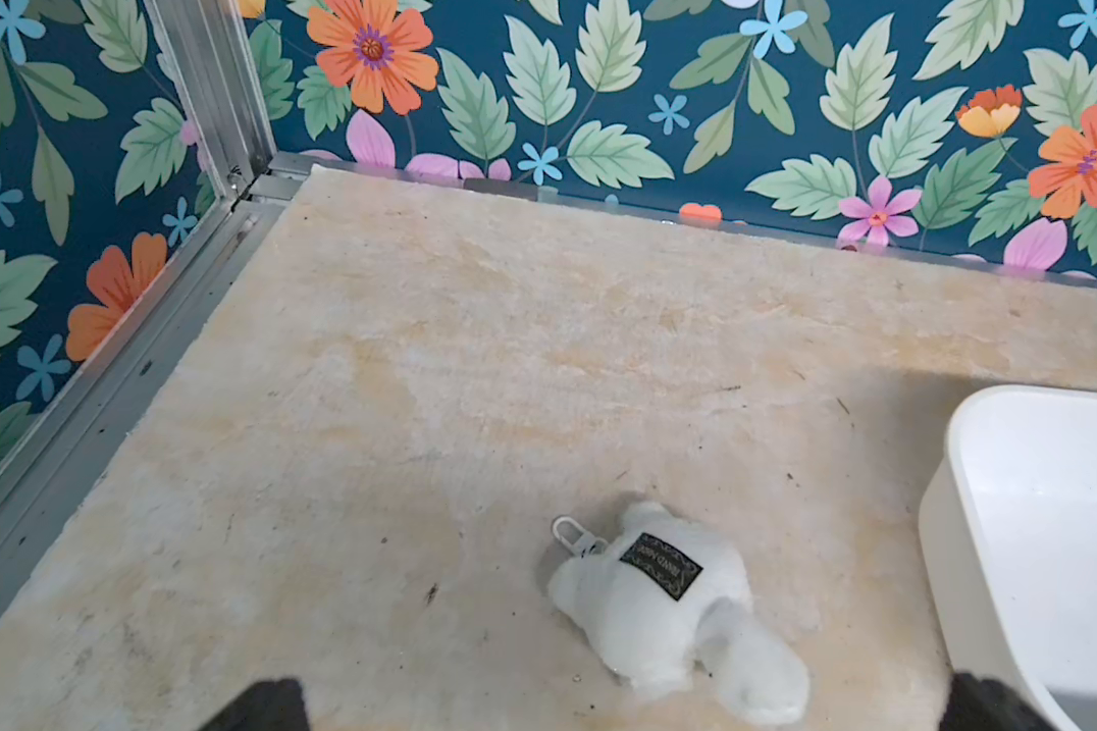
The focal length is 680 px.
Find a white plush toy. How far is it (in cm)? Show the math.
Location: (672, 610)
Edges: (614, 674), (744, 562)
Apparent size = sqrt((744 - 614)**2 + (674 - 562)**2) = 172 px
True size ~ 6.4 cm
Distance = focal length * true size / apparent size = 680 * 6.4 / 172 = 25.3 cm
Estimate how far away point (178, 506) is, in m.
0.31
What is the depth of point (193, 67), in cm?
44.4
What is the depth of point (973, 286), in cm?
46.6
